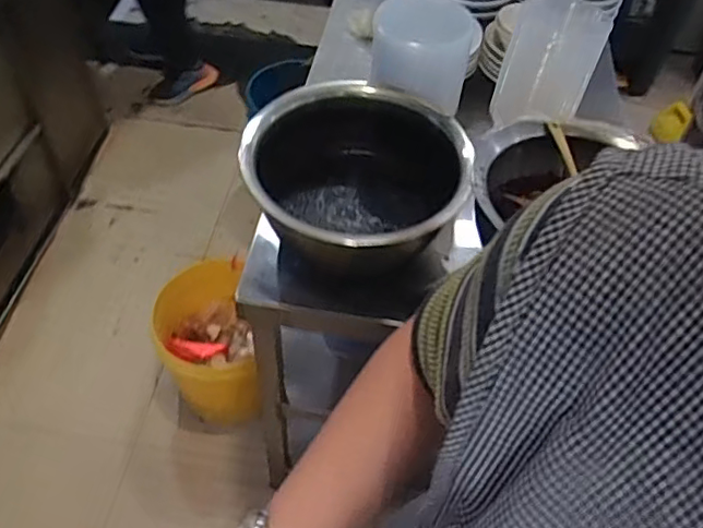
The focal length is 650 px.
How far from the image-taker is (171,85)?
2.142m

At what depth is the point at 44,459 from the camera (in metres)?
1.495

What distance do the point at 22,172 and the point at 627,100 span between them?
180.1cm

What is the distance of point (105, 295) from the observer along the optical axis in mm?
1755

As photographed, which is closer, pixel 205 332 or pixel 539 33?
pixel 539 33

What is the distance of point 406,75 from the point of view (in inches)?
46.04

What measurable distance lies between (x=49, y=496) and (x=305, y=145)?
1059 millimetres

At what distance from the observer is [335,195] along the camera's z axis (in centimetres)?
94.3

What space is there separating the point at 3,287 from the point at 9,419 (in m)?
0.345

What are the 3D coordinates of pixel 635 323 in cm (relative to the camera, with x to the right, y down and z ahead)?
(8.7, 1.8, 19.7)

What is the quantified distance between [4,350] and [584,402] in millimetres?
1696

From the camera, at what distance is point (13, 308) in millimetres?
1702

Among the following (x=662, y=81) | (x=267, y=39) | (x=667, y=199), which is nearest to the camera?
(x=667, y=199)

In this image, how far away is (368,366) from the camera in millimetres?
458

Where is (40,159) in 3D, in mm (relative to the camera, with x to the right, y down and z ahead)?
(-810, -272, 1687)

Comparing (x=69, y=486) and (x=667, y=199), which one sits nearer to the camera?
(x=667, y=199)

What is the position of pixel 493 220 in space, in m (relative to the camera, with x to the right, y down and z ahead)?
(0.177, -0.054, 0.803)

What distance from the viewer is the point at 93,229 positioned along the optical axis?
1865 millimetres

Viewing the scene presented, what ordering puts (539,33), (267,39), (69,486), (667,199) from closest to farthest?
(667,199) → (539,33) → (69,486) → (267,39)

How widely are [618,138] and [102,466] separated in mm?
1299

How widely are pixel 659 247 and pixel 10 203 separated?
1.734 m

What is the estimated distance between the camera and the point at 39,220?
1770 mm

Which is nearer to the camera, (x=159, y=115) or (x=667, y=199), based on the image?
(x=667, y=199)
